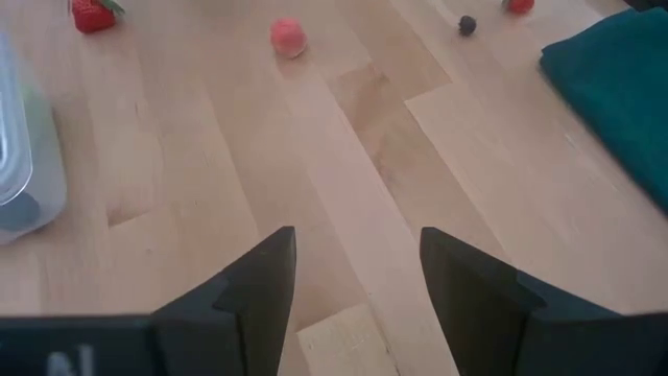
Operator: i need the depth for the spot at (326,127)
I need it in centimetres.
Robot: 26.2cm
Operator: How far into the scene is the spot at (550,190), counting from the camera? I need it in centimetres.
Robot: 23.2cm
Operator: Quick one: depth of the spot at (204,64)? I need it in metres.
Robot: 0.297m
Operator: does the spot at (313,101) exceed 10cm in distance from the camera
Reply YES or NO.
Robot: YES
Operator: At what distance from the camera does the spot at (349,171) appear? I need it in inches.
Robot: 9.6in
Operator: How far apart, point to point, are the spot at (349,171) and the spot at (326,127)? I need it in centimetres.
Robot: 4.2cm
